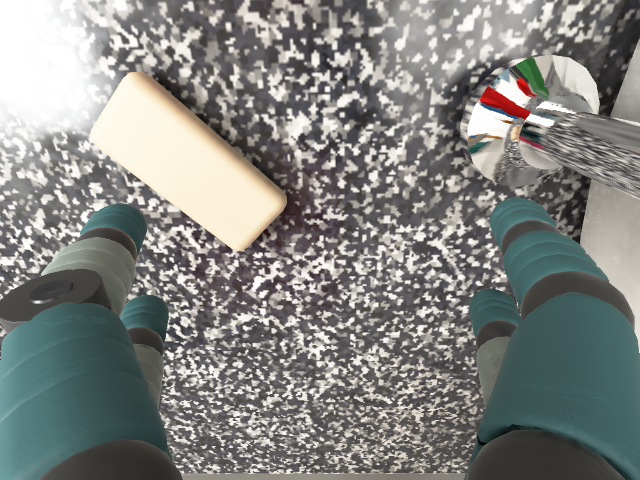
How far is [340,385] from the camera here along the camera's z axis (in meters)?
0.334

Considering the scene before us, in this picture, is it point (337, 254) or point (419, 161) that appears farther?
point (337, 254)

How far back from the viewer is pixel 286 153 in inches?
9.23

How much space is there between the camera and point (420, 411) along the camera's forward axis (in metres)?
0.349

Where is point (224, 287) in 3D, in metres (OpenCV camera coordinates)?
(-0.078, 0.039, 0.284)

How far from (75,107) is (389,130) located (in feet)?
0.660

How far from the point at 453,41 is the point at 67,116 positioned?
0.800 ft

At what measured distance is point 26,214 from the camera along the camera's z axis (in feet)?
0.844

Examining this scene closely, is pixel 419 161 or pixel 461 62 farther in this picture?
pixel 419 161

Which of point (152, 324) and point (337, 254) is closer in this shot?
point (152, 324)

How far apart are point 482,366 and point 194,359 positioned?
27.9 cm

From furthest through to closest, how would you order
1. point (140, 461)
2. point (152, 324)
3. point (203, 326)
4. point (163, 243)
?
point (203, 326) > point (163, 243) > point (152, 324) > point (140, 461)

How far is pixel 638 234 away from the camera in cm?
18.9

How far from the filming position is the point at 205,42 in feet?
0.674

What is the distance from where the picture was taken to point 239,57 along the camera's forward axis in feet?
0.685

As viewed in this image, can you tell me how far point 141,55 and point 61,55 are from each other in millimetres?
48

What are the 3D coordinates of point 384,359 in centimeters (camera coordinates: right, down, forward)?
(5.9, 10.8, 31.8)

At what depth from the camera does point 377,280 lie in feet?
0.917

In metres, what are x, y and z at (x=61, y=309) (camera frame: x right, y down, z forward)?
(-0.047, 0.013, 0.063)

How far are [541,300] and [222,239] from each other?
0.203 metres

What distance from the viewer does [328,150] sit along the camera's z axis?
233 millimetres

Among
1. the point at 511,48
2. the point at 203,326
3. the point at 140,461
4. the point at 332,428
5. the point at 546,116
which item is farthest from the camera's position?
the point at 332,428

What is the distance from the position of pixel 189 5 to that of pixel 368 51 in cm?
10.5
